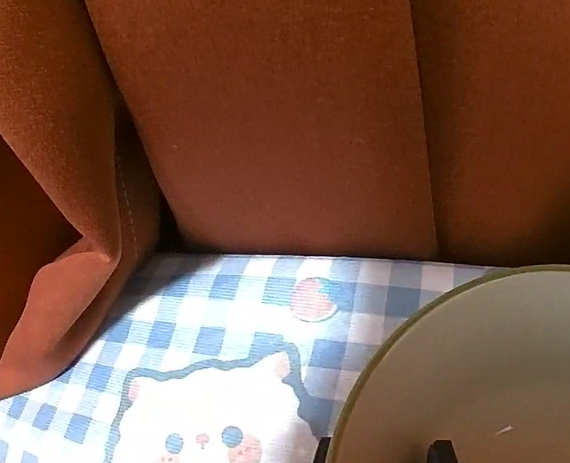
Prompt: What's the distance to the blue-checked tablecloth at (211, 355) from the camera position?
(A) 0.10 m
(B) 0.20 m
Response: B

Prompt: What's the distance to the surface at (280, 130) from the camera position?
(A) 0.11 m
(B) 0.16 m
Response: B

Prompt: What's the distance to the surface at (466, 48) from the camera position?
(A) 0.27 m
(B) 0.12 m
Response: B

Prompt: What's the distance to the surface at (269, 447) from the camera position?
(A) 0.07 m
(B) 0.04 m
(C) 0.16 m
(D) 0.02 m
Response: C

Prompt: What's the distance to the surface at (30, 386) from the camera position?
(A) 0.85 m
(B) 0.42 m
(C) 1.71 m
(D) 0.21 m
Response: D

